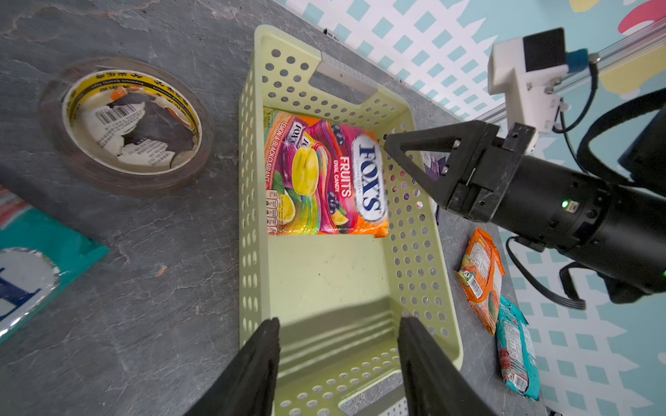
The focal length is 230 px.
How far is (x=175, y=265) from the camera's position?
0.184 m

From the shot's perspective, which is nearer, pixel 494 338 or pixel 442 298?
pixel 442 298

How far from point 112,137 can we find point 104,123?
0.012 metres

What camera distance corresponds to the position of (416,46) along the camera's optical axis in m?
0.475

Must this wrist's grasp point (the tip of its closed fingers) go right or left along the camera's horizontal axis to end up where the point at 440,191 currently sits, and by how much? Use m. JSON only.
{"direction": "right", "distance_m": 0.086}

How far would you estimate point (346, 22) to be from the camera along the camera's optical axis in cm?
41.2

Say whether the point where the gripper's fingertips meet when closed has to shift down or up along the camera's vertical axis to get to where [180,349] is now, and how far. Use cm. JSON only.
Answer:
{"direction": "down", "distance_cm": 5.3}

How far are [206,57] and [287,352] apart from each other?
0.287 m

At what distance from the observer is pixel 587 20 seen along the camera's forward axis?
463 millimetres

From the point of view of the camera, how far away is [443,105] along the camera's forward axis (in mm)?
663

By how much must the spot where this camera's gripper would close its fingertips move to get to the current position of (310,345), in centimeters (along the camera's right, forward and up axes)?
(-2.5, 13.3, -8.2)

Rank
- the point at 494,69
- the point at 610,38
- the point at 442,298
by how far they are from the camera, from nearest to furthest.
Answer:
the point at 494,69 → the point at 442,298 → the point at 610,38

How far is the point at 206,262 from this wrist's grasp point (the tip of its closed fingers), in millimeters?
149

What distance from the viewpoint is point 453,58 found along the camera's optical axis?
1.683 feet

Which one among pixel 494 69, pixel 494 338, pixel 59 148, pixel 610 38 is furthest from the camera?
pixel 610 38

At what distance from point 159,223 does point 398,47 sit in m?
0.499

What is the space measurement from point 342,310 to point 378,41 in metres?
0.458

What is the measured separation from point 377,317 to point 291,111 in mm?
259

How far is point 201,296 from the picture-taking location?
0.618 feet

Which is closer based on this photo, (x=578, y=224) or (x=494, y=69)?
(x=578, y=224)

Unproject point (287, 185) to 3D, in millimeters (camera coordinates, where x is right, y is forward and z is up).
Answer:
(-50, 240, 16)

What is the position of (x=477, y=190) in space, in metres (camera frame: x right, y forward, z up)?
(0.106, 0.175, 0.007)

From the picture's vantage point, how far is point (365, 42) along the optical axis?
45.3 centimetres

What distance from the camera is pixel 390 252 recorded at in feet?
1.041

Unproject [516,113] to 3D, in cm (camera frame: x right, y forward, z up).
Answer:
(15.2, 19.6, 6.9)

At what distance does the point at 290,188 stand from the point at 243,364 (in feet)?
0.602

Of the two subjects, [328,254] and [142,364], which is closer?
[142,364]
